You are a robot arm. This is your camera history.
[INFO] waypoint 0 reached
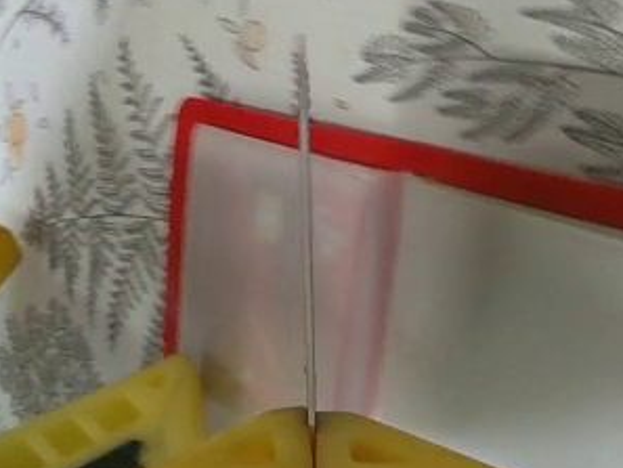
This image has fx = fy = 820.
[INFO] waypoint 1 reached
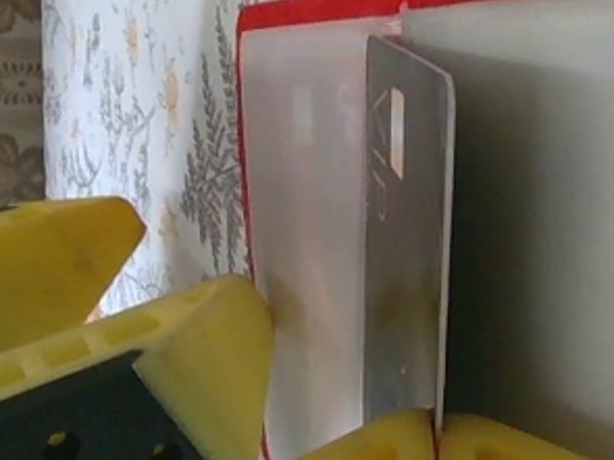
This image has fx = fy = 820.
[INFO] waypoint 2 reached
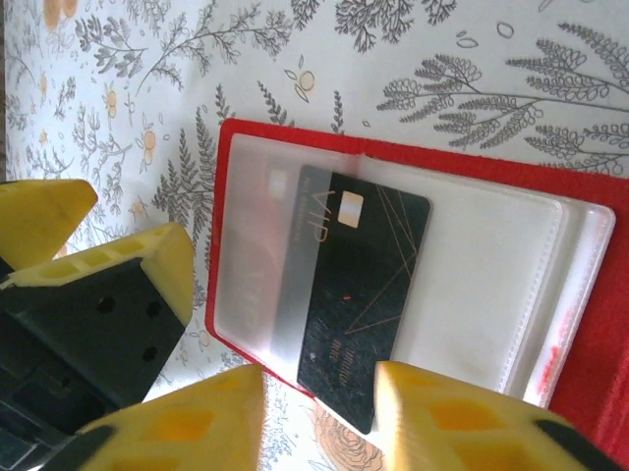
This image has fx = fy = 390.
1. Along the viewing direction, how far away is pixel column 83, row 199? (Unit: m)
0.220
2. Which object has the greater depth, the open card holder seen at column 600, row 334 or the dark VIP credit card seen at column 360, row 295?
dark VIP credit card
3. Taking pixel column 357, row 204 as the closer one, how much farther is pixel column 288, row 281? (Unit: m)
0.024
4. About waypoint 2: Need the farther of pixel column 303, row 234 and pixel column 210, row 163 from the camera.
pixel column 210, row 163
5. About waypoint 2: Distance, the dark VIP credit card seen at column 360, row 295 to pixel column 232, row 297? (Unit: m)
0.074
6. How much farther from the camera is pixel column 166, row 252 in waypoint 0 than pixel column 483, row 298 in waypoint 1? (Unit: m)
0.119
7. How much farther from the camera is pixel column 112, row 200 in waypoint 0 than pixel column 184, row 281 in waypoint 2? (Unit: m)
0.097
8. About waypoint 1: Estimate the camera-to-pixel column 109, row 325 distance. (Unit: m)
0.161
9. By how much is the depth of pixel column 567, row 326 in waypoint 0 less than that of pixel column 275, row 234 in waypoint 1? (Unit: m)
0.038
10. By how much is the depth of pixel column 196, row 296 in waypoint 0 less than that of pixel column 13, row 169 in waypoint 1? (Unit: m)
0.424
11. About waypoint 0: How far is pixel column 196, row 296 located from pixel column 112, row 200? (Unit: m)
0.049
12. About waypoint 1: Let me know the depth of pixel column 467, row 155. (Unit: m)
0.108
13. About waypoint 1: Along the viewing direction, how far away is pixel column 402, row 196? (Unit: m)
0.114
